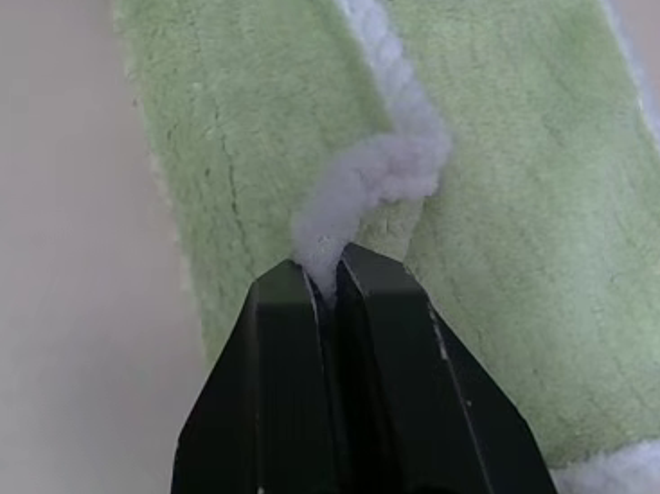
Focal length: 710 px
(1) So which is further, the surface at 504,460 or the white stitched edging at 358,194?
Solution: white stitched edging at 358,194
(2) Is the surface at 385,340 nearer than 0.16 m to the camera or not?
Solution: Yep
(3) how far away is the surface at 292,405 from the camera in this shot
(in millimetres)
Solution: 64
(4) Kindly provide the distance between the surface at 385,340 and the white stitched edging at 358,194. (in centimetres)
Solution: 3.2
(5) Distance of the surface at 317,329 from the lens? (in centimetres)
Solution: 7.2
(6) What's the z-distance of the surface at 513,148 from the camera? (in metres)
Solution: 0.137
